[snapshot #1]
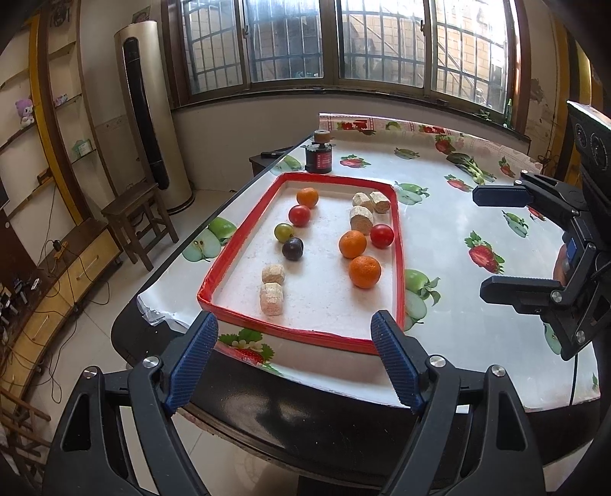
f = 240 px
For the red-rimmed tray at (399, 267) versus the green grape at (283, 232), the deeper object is the green grape.
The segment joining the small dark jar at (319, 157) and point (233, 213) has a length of 225 millimetres.
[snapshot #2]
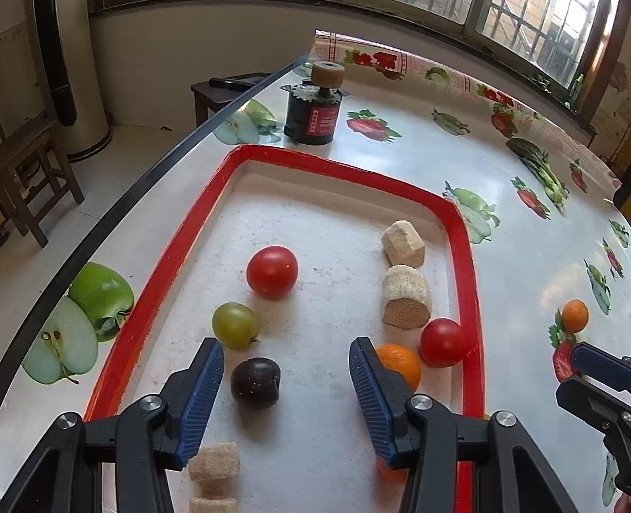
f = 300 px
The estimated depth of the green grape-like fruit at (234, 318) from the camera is 155 millimetres.
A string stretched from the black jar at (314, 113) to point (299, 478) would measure 311 millimetres.
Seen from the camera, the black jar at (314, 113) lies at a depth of 288 millimetres.
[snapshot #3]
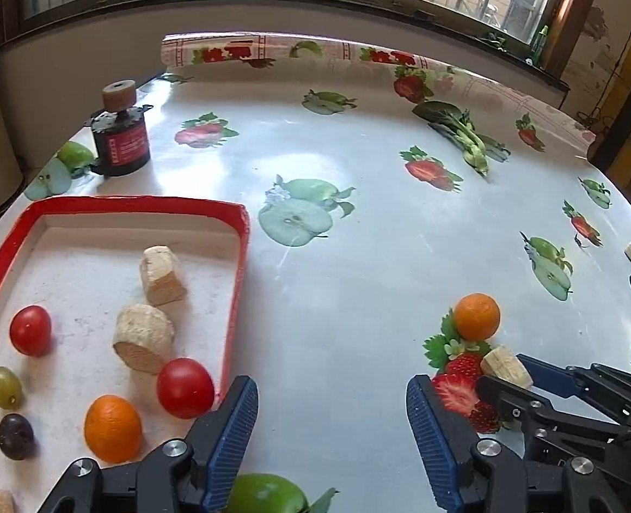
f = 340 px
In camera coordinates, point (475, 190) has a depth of 362 millimetres.
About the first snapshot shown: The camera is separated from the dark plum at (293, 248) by 281 millimetres.
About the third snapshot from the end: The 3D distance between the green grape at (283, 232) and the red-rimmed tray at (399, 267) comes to 152 millimetres.
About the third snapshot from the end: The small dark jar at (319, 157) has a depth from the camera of 460 millimetres.
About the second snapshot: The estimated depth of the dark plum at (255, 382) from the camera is 135 millimetres.
